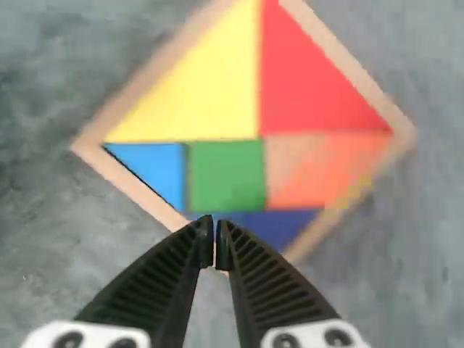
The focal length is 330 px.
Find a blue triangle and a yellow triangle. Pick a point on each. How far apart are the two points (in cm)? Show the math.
Blue triangle: pixel (156, 163), depth ≈ 15.4 cm
Yellow triangle: pixel (205, 99), depth ≈ 15.0 cm
Difference in the image plane ≈ 3.7 cm
Depth difference = 15.4 − 15.0 = 0.4 cm
Straight-line distance = √(difference in the image plane² + depth difference²) = √(3.7² + 0.4²) = 3.7 cm
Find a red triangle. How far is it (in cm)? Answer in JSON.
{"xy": [307, 94], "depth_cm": 15.7}
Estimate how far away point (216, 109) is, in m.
0.151
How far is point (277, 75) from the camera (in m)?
0.153
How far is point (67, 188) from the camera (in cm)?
15.5
